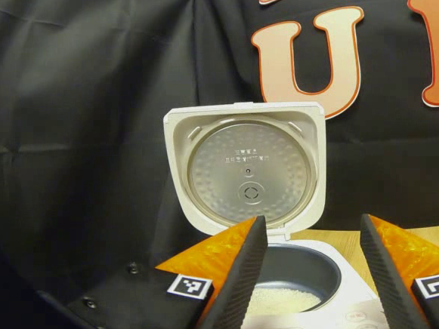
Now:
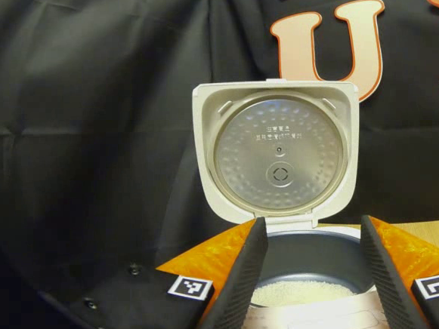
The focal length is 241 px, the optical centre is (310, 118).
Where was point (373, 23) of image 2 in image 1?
[352, 32]
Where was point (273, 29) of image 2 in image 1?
[254, 39]
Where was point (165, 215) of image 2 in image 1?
[156, 223]
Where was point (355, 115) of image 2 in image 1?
[321, 137]
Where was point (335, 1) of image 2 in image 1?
[315, 9]
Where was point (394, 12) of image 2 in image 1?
[374, 20]
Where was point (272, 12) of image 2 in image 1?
[253, 21]
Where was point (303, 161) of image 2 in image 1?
[272, 181]
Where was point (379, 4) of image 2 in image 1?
[358, 12]
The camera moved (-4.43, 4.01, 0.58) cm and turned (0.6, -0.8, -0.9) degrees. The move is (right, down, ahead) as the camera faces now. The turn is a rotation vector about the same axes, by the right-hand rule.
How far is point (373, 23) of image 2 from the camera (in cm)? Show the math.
Match in image 1: (352, 32)
Lens distortion: too large to triangulate
Depth by eye ≈ 55.4 cm
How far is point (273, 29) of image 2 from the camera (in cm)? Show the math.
Match in image 1: (254, 39)
Lens distortion: too large to triangulate
Depth by eye ≈ 70.7 cm
